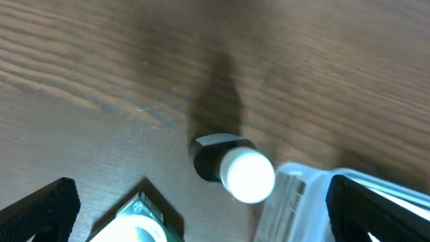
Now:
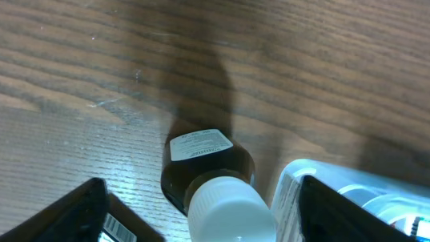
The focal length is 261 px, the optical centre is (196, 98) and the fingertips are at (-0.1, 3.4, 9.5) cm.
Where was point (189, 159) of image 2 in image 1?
[214, 144]
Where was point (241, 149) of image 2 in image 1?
[249, 141]
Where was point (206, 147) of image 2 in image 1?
[225, 139]
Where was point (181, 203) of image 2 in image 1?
[209, 170]
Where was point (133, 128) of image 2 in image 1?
[168, 129]
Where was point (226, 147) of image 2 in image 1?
[239, 138]
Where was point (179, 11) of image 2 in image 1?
[207, 47]
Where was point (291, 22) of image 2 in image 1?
[285, 61]
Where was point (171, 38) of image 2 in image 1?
[200, 66]
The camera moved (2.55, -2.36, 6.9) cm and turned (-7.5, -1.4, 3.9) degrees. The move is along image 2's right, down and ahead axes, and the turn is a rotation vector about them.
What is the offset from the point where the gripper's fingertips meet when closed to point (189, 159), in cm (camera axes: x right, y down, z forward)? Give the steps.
Same point in image 1: (214, 144)
Lens distortion: small
Without the rotation = (214, 144) rotated by (7.5, 1.4, -3.9) degrees = (222, 108)
Parallax in y = 108 − 159 = -51 px
Pixels from centre = 108 − 98 = 10 px
Depth = (focal length × move down − pixels from centre × move ahead) / parallax = (261 × (-2.36) − 10 × 6.9) / (-51) = (-615.96 − 69) / (-51) = -684.96 / (-51) = 13.4 cm
Right of the camera = (x − centre x) × depth / focal length = (189 − 196) × 13.4 / 261 = -0.4 cm
Down from the camera = (y − centre y) × depth / focal length = (159 − 98) × 13.4 / 261 = 3.1 cm
From the fingertips = (right, down, depth) − fingertips = (-0.4, 3.1, 13.4) − (-0.1, 3.4, 9.5) = (-0.3, -0.3, 3.9) cm
Would closing now pinch that exact spot? no
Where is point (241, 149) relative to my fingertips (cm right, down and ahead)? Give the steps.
Same point in image 1: (249, 141)
Lens distortion: small
Without the rotation = (249, 141) rotated by (7.5, 1.4, -3.9) degrees = (257, 103)
Parallax in y = 103 − 149 = -46 px
Pixels from centre = 103 − 98 = 5 px
Depth = (focal length × move down − pixels from centre × move ahead) / parallax = (261 × (-2.36) − 5 × 6.9) / (-46) = (-615.96 − 34.5) / (-46) = -650.46 / (-46) = 14.1 cm
Right of the camera = (x − centre x) × depth / focal length = (241 − 196) × 14.1 / 261 = 2.4 cm
Down from the camera = (y − centre y) × depth / focal length = (149 − 98) × 14.1 / 261 = 2.8 cm
From the fingertips = (right, down, depth) − fingertips = (2.4, 2.8, 14.1) − (-0.1, 3.4, 9.5) = (2.5, -0.6, 4.6) cm
Would closing now pinch that exact spot? no
